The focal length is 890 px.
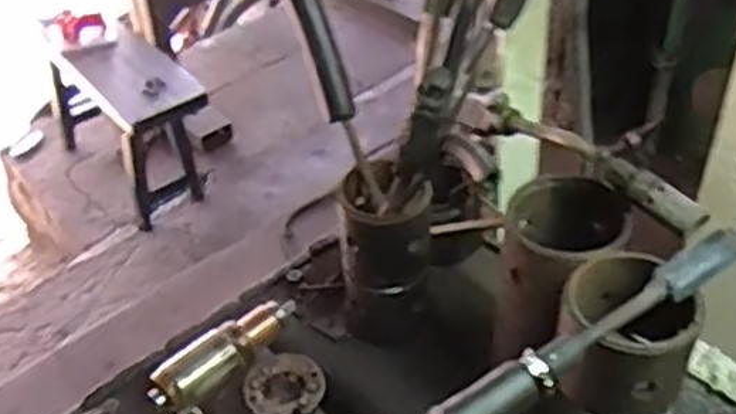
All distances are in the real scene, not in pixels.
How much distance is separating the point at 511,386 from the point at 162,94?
6.545ft

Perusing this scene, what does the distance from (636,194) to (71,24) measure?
2272 millimetres

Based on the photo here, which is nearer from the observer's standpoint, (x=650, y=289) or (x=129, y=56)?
(x=650, y=289)

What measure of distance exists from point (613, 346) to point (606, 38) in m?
1.937

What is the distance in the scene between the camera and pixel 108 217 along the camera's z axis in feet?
8.861

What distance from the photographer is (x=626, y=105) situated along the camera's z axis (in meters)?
2.399

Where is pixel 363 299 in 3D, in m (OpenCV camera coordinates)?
(-0.004, 0.089, 0.849)

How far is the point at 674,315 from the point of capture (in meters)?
0.576

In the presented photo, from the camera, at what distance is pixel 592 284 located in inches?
24.76

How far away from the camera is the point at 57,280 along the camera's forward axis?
252.3 cm

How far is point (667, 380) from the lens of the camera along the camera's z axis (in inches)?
23.24

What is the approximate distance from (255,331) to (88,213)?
6.561 feet

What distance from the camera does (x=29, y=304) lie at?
2.461 metres

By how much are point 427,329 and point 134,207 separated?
6.704 ft

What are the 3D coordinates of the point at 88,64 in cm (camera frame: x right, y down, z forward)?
(-79.2, -40.2, 254.2)

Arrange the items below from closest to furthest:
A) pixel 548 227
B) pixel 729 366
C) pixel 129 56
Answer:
1. pixel 548 227
2. pixel 729 366
3. pixel 129 56

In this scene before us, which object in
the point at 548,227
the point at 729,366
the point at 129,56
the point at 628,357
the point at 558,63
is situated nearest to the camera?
the point at 628,357

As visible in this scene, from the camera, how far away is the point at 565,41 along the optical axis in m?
2.316

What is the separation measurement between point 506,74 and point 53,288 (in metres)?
2.033

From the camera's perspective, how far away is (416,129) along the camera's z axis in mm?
661

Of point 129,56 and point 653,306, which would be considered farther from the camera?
point 129,56

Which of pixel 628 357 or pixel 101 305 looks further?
pixel 101 305

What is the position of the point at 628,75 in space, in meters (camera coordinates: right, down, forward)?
(0.678, -0.339, 2.379)
